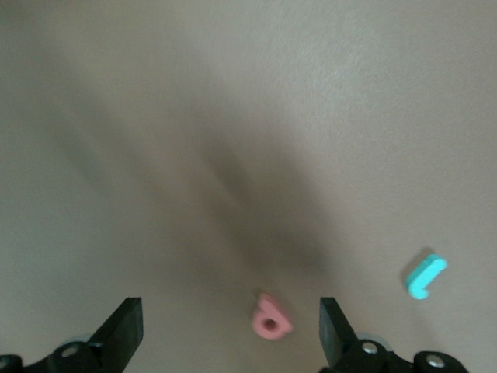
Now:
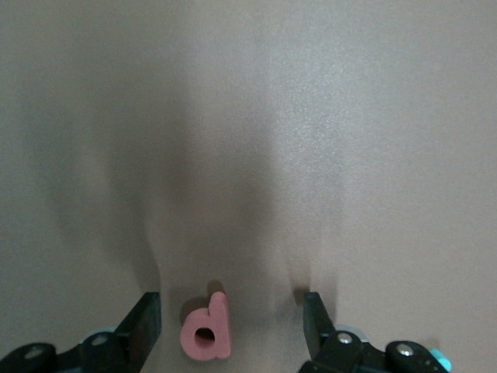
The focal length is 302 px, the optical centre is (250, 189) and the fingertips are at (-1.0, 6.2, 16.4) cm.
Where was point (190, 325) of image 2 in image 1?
[256, 319]
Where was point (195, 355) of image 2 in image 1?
[268, 336]
